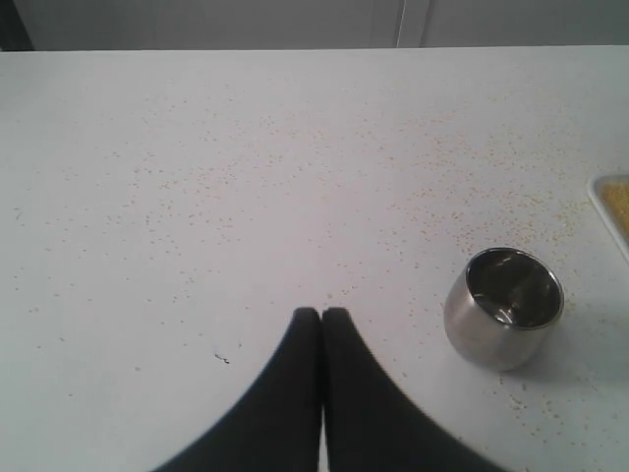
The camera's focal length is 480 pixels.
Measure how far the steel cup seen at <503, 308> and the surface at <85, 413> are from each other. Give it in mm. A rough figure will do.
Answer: 325mm
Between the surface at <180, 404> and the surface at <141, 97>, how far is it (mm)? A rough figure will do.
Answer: 385mm
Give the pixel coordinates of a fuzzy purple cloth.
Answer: Not in this picture
